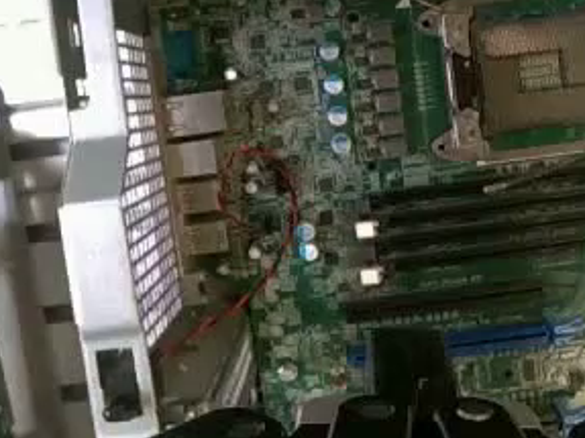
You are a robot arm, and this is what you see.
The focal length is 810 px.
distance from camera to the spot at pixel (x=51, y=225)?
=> 0.392 meters
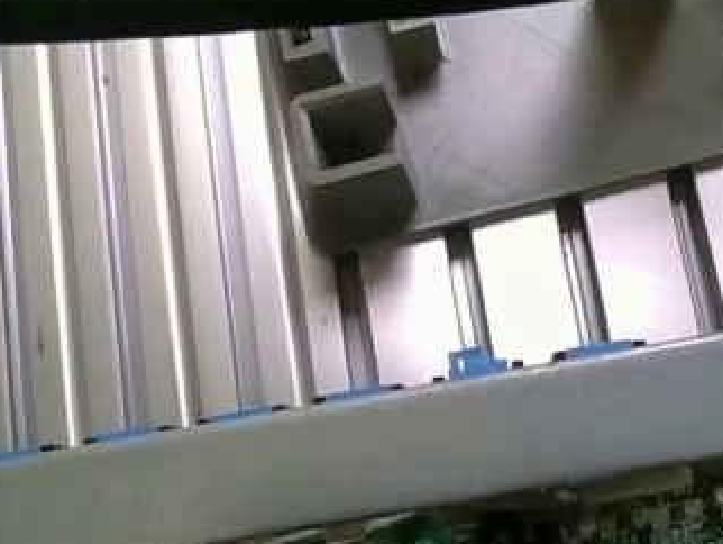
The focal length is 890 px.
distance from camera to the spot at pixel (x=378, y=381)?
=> 0.299 meters
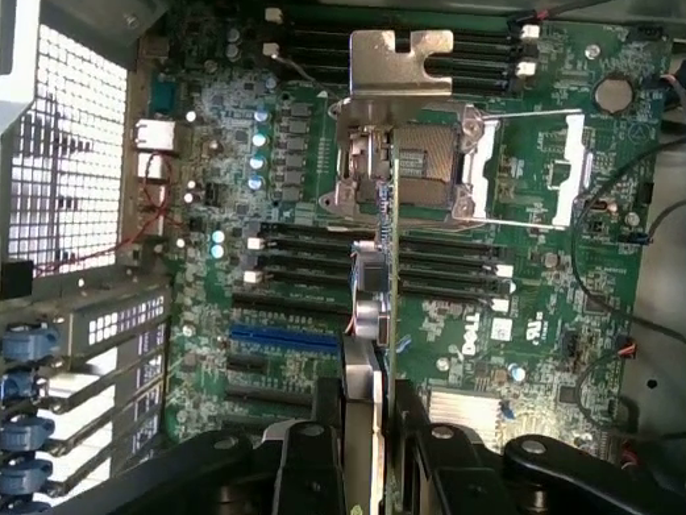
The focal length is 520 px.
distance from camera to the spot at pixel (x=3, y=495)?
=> 0.219 meters
